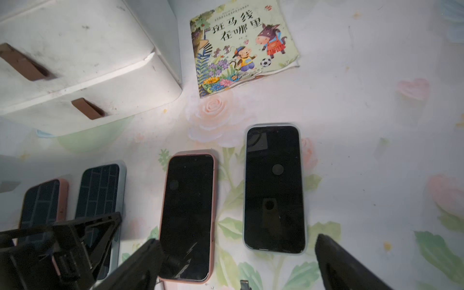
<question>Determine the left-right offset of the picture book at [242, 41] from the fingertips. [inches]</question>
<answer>0.5 inches right</answer>
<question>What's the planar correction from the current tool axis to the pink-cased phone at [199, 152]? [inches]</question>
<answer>2.1 inches left, 0.9 inches down</answer>
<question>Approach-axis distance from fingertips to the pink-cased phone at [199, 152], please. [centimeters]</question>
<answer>~15.0 centimeters</answer>
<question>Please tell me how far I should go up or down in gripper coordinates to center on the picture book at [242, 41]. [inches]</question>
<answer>4.8 inches up</answer>
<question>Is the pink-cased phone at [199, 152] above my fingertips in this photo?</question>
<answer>yes</answer>
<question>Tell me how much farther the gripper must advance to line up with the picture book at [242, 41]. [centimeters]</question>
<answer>~28.3 centimeters</answer>
